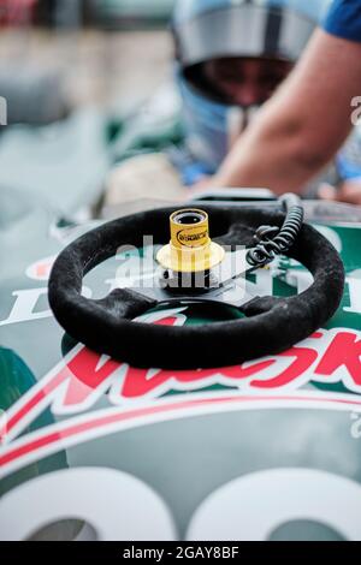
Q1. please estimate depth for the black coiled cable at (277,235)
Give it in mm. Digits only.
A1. 1112

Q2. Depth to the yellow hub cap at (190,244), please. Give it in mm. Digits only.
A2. 1058

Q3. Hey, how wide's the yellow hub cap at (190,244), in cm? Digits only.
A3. 6.5

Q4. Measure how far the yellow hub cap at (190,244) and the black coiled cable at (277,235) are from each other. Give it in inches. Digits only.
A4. 4.3

